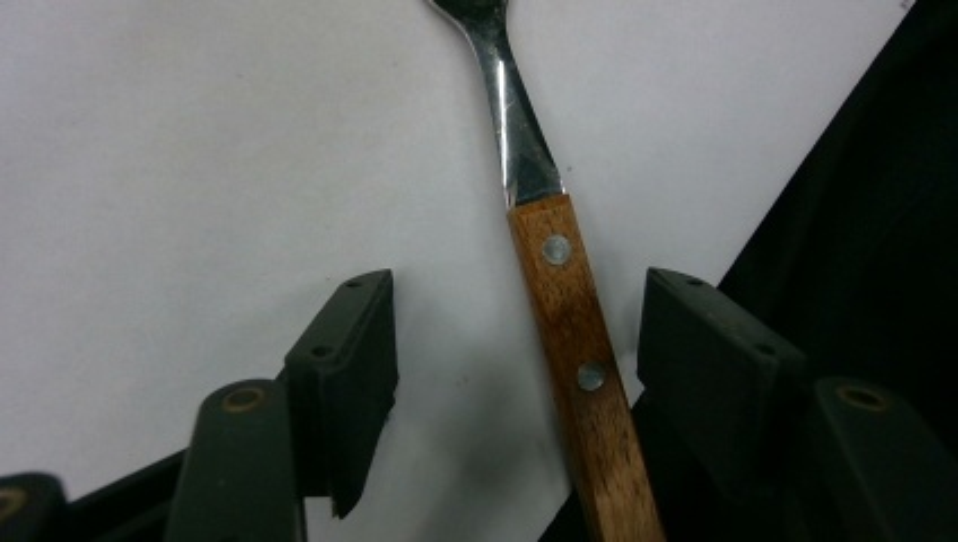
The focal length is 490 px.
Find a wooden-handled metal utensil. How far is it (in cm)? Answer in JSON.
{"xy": [606, 468], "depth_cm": 10.0}
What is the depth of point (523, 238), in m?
0.10
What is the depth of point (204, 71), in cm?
10.5
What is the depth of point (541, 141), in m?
0.10
